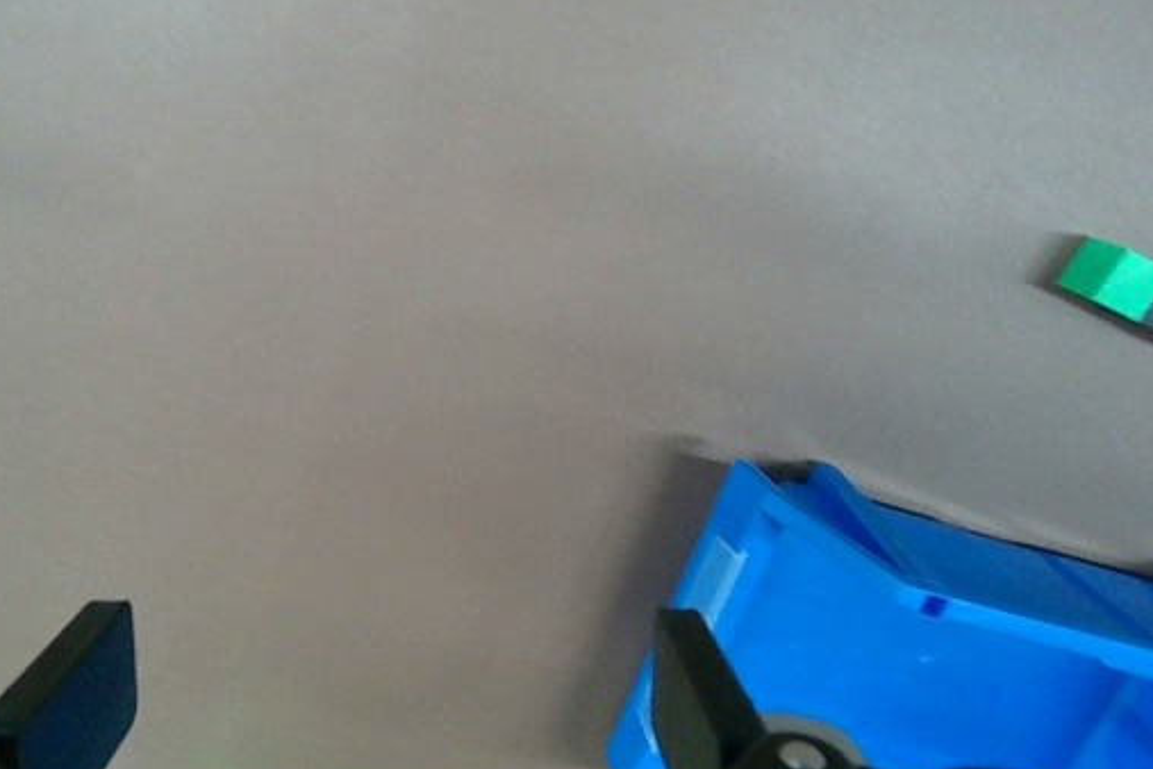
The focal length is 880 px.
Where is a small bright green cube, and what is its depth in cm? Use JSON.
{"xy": [1122, 280], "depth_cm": 52.1}
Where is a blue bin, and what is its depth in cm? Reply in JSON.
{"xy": [956, 649], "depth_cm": 62.7}
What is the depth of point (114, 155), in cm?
54.0
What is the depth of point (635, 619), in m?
0.628
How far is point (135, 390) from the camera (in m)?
0.584
